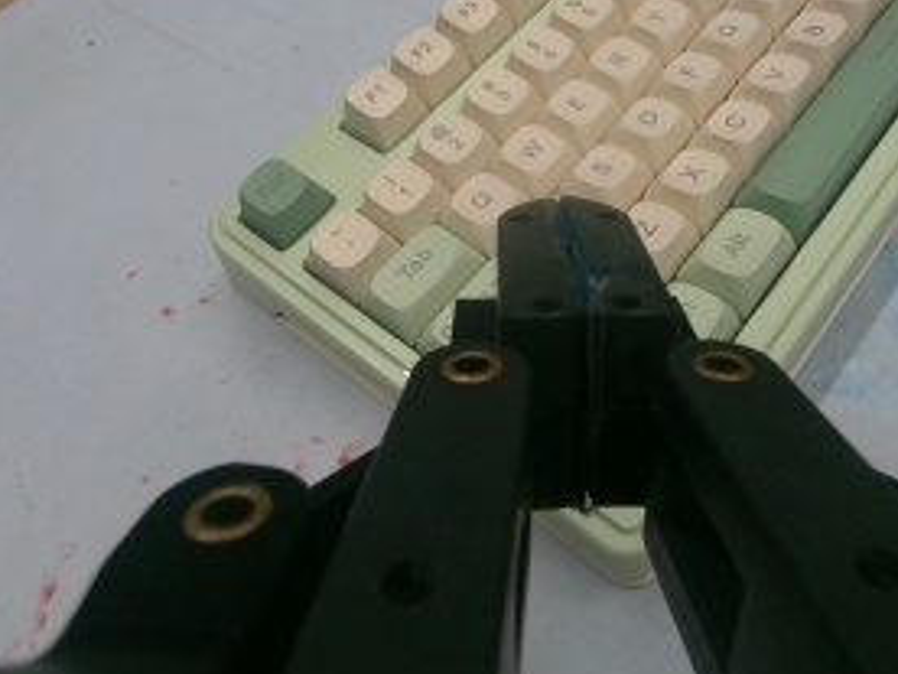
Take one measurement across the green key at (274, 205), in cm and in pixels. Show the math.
Physical size ≈ 1.9 cm
Endpoints: (252, 228), (305, 175)
Size in the image = √((305 - 252)² + (228 - 175)²) = 75 px
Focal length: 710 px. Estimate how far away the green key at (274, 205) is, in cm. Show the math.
Distance = focal length · physical size / size in the image = 710 · 1.9 / 75 = 18.0 cm
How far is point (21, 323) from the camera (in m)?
0.224
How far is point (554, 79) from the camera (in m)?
0.189
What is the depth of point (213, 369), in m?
0.199
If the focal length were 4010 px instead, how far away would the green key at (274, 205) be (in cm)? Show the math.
Distance = focal length · physical size / size in the image = 4010 · 1.9 / 75 = 101.6 cm
